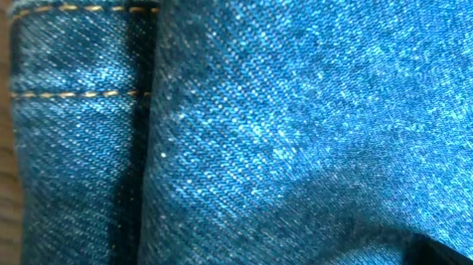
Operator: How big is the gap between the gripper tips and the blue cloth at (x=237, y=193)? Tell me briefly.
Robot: Approximately 0.034 metres.
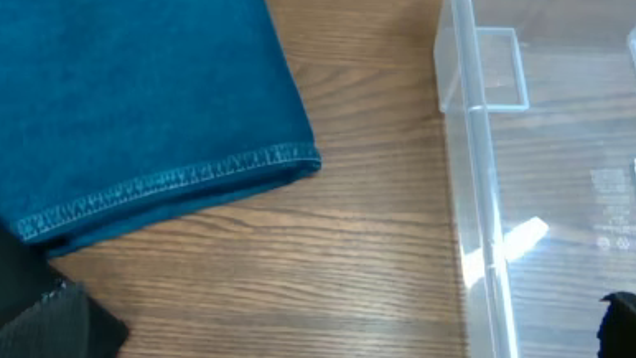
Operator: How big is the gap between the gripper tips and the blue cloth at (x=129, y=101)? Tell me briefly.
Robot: Approximately 0.300 metres.
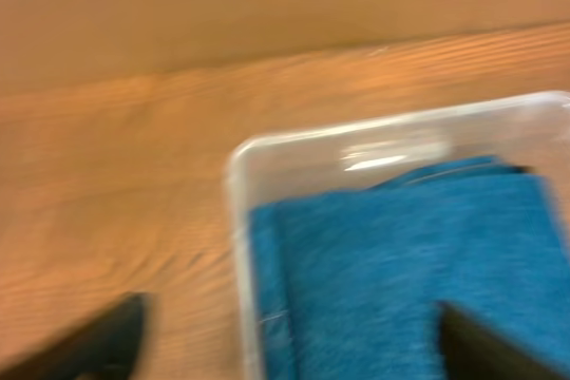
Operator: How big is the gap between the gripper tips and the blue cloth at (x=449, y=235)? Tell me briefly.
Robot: Approximately 0.235 metres.
